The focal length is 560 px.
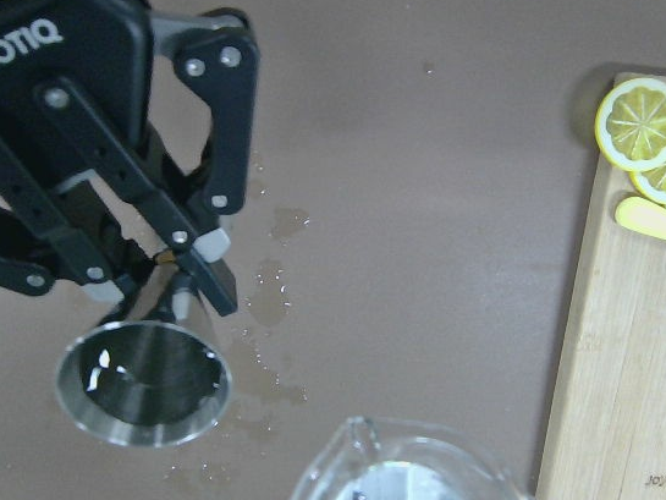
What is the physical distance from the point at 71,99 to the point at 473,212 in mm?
284

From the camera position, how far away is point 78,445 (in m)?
0.38

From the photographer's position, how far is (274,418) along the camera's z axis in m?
0.40

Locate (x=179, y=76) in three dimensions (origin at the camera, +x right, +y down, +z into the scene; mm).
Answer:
(-42, -47, 155)

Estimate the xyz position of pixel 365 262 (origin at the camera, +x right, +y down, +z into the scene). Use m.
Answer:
(0.022, 0.008, 0.380)

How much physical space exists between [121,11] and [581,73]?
31.4 centimetres

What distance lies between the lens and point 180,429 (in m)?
0.17

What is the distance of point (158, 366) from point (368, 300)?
0.23m

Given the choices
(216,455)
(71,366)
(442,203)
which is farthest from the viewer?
(216,455)

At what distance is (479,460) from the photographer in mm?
414

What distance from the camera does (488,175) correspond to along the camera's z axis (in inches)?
14.81

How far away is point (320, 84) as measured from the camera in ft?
1.14

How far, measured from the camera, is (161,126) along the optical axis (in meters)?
0.34

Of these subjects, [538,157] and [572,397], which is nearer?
[538,157]

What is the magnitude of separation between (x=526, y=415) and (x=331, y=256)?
0.20m

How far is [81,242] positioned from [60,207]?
14 millimetres

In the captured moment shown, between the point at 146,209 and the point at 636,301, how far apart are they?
13.99 inches

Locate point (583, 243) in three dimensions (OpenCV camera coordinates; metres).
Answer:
(0.177, -0.004, 0.394)

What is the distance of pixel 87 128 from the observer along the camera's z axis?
0.16 m

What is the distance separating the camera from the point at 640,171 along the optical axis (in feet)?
1.20

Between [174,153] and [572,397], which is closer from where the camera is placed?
[174,153]

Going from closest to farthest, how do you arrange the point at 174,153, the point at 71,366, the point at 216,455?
the point at 71,366 < the point at 174,153 < the point at 216,455

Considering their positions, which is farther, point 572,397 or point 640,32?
point 572,397
